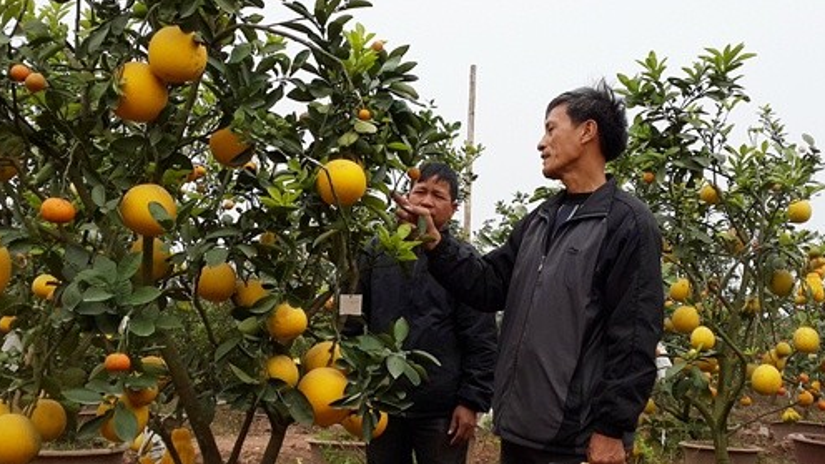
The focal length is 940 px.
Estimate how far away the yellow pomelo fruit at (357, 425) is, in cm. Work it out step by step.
Edge pixels: (341, 425), (388, 421)
True size ≈ 10.7 cm
Apparent size = √((388 - 341)² + (425 - 421)²) = 47 px
Distance from the camera = focal length × true size / apparent size = 940 × 10.7 / 47 = 214.0 cm
